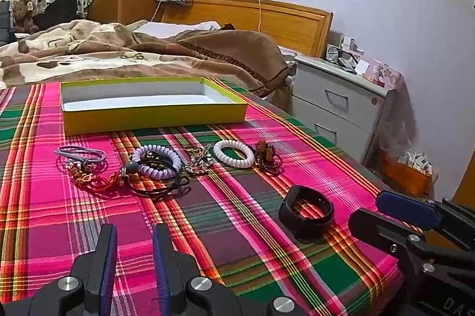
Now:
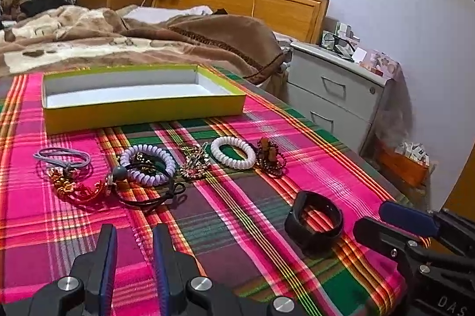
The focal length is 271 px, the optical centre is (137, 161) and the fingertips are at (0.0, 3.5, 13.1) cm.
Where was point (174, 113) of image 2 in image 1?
[181, 119]
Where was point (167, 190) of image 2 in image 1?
[174, 182]
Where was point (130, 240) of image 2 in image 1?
[140, 222]
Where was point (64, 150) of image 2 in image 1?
[81, 148]
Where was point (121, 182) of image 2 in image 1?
[132, 175]
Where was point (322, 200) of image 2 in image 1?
[314, 194]
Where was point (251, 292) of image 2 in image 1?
[246, 267]
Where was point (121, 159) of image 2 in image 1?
[133, 156]
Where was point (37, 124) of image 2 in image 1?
[56, 126]
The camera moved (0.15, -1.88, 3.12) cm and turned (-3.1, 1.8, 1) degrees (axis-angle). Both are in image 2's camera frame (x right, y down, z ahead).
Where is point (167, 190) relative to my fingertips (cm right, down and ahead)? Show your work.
Match in image 1: (174, 182)
Lens distortion: small
Without the rotation = (174, 182) rotated by (3.1, -1.8, -1) degrees = (166, 167)
Disparity in y = 167 - 190 = -23 px
Pixels from centre = 167 - 161 = 6 px
Depth = (focal length * move down - pixels from centre * move ahead) / disparity = (271 * (-1.88) - 6 * 3.12) / (-23) = (-509.48 - 18.72) / (-23) = -528.2 / (-23) = 23.0 cm
Right of the camera = (x - centre x) * depth / focal length = (167 - 137) * 23.0 / 271 = 2.5 cm
Down from the camera = (y - centre y) * depth / focal length = (190 - 161) * 23.0 / 271 = 2.5 cm
Offset = (right, down, depth) - fingertips = (2.5, 2.5, 23.0) - (0.0, 3.5, 13.1) = (2.5, -1.0, 9.9) cm
If I closed now, would that point be between the fingertips? no
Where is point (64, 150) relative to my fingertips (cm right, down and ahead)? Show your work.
Match in image 1: (81, 148)
Lens distortion: small
Without the rotation = (81, 148) rotated by (3.1, -1.8, -1) degrees = (71, 134)
Disparity in y = 134 - 150 = -16 px
Pixels from centre = 134 - 161 = -27 px
Depth = (focal length * move down - pixels from centre * move ahead) / disparity = (271 * (-1.88) - (-27) * 3.12) / (-16) = (-509.48 - (-84.24)) / (-16) = -425.24 / (-16) = 26.6 cm
Right of the camera: about -7.3 cm
Down from the camera: about -1.2 cm
Offset = (right, down, depth) - fingertips = (-7.3, -1.2, 26.6) - (0.0, 3.5, 13.1) = (-7.3, -4.7, 13.5) cm
If I closed now, would that point be between the fingertips? no
